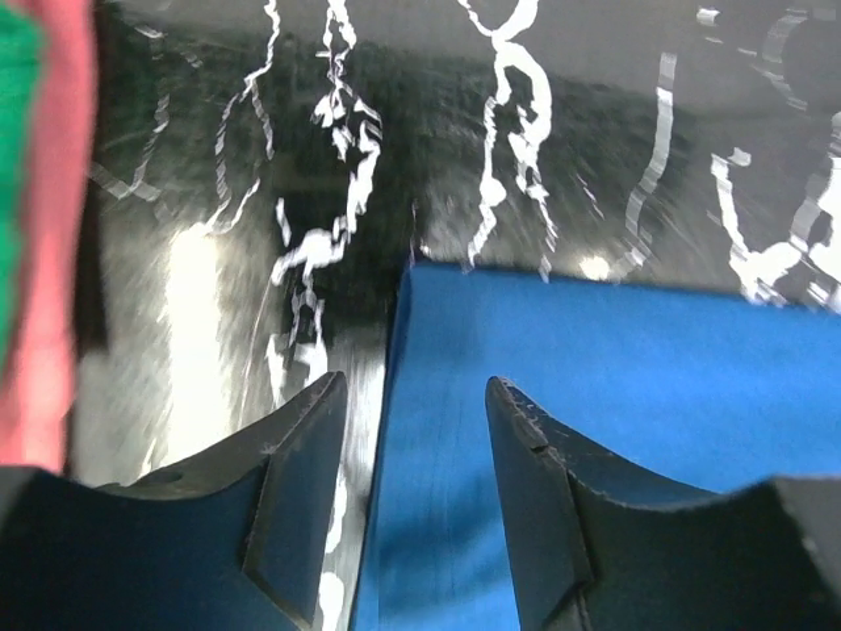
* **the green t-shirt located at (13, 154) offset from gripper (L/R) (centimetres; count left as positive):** 8.4
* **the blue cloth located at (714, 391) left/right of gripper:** right
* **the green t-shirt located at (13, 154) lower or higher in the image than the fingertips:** higher
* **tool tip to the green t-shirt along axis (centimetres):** 1.2
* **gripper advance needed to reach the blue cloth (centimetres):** 2.3
